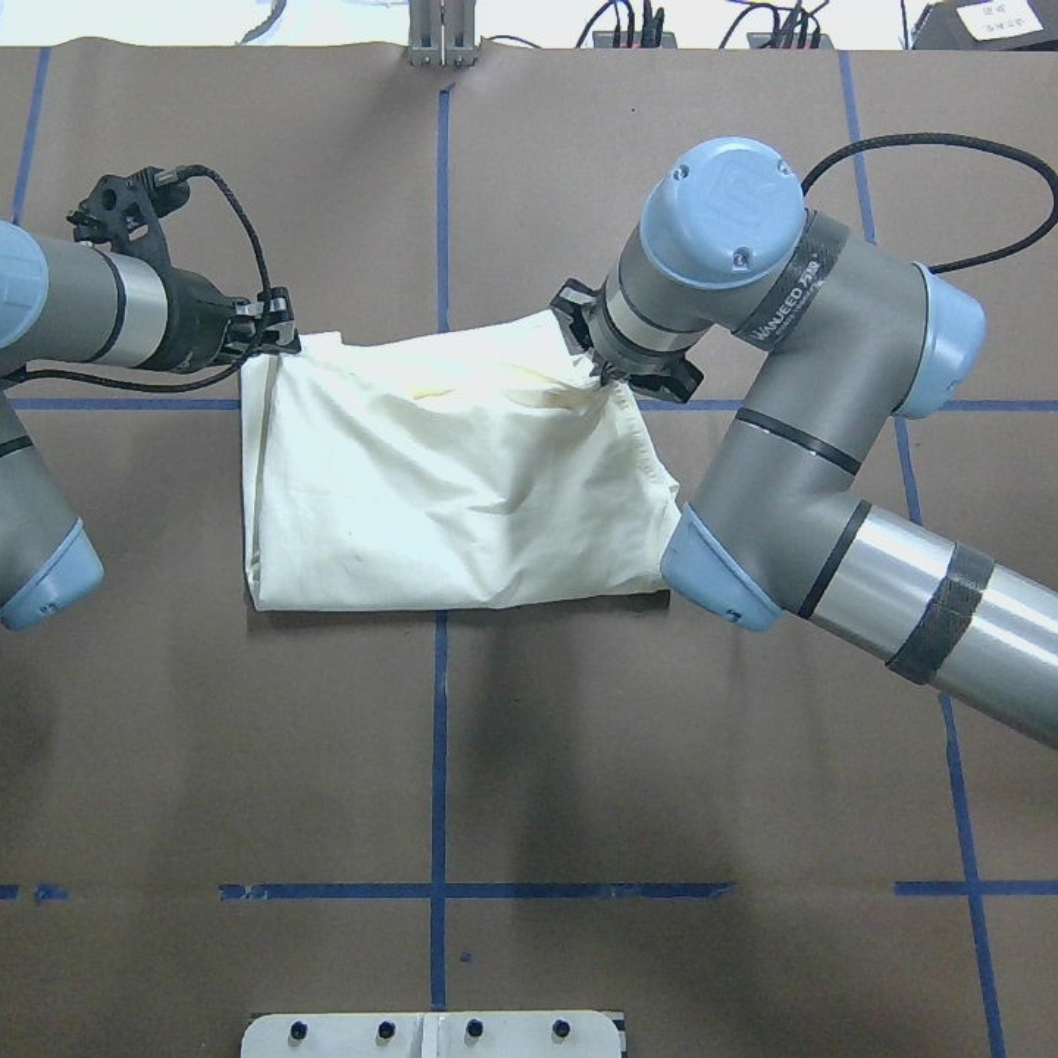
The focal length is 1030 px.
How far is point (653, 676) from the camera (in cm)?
81.7
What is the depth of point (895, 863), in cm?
76.6
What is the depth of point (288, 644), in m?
0.82
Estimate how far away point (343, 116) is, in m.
1.02
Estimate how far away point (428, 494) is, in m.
0.85
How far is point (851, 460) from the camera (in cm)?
56.5
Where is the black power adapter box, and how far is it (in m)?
(942, 25), 1.120 m
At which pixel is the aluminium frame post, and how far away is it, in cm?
(441, 33), 99.2 cm
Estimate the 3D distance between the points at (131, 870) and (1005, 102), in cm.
106.9
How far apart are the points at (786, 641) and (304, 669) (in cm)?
38.6
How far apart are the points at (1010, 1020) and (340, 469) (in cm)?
64.1
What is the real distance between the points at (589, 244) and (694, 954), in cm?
61.4
